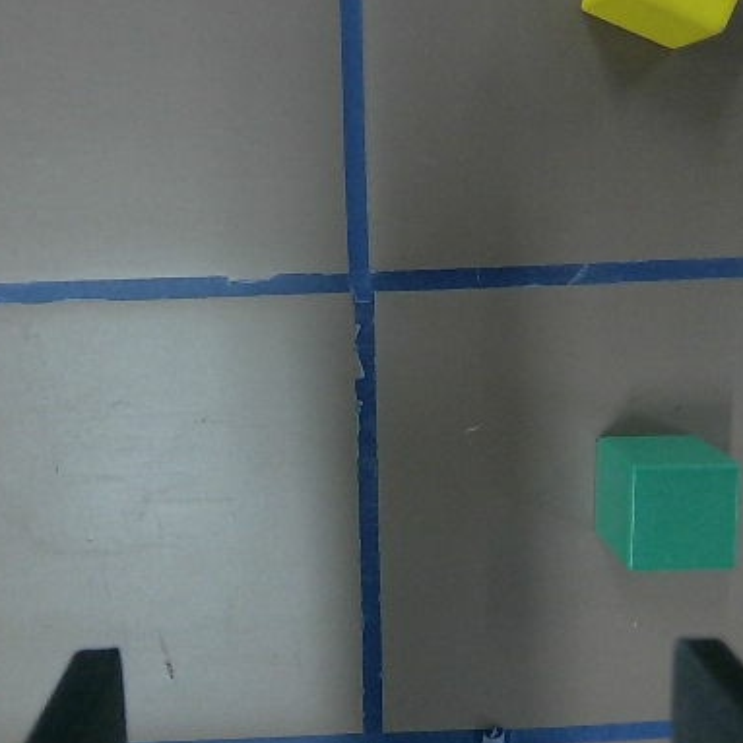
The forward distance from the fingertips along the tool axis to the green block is 0.233 m.
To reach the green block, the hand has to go right.
